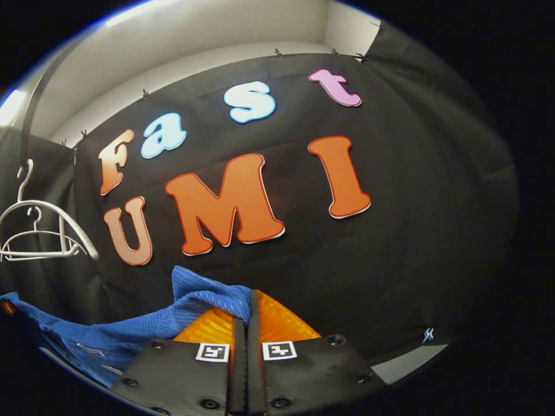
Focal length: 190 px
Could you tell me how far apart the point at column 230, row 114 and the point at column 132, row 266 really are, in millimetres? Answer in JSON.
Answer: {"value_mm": 856}
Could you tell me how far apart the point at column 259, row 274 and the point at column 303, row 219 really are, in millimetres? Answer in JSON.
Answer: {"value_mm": 250}
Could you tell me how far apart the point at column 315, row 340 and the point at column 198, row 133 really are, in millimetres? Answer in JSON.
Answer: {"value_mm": 751}
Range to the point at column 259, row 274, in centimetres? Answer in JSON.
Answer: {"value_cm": 57.1}
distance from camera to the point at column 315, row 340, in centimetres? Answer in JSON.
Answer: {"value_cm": 6.7}
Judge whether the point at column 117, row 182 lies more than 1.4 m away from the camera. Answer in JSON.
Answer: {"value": false}
